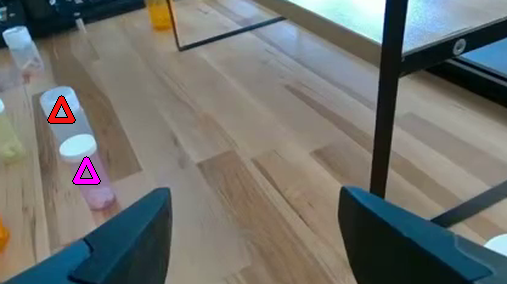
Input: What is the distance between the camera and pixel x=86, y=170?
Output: I'd estimate 0.298 m.
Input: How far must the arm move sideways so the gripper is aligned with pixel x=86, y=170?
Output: I'd say 0.114 m to the left.
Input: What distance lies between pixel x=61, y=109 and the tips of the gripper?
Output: I estimate 0.299 m.
